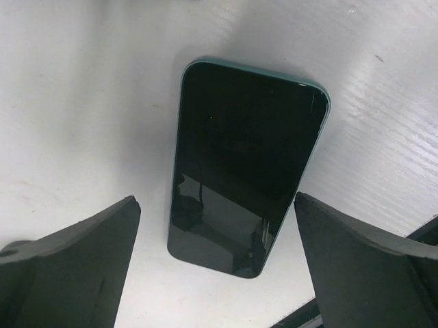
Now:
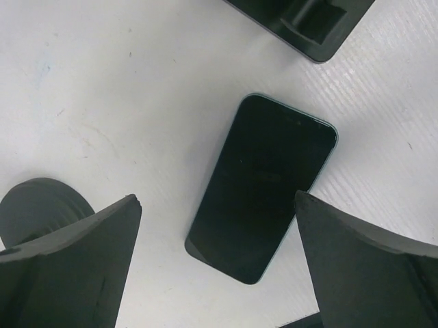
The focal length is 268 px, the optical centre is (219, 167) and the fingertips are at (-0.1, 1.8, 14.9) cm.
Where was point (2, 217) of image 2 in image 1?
out of view
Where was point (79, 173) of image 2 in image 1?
[36, 227]
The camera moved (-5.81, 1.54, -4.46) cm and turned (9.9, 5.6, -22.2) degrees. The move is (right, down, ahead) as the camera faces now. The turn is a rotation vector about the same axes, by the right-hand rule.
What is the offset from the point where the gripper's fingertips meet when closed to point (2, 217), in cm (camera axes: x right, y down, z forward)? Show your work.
In image 1: out of view, so can't triangulate
Estimated depth: about 26.4 cm
Right of the camera: about -21.7 cm
Down from the camera: about 5.0 cm
Offset = (right, down, depth) - fingertips = (-21.7, 5.0, 26.4) - (-0.1, 1.8, 14.9) = (-21.6, 3.2, 11.5) cm
Between the fingers? no
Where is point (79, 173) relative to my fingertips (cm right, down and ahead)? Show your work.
In image 1: (36, 227)
Lens distortion: small
With the camera's turn undone = (36, 227) rotated by (-9.9, -5.6, 22.2) degrees = (-32, 194)
Parallax in x = -32 - 79 = -111 px
Pixels from centre = -32 - 219 = -251 px
Depth = (focal length * move right - pixels from centre * move ahead) / parallax = (268 * (-5.81) - (-251) * (-4.46)) / (-111) = (-1557.08 - 1119.46) / (-111) = -2676.54 / (-111) = 24.1 cm
Right of the camera: about -12.8 cm
Down from the camera: about 0.5 cm
Offset = (right, down, depth) - fingertips = (-12.8, 0.5, 24.1) - (-0.1, 1.8, 14.9) = (-12.7, -1.3, 9.2) cm
Between the fingers? no
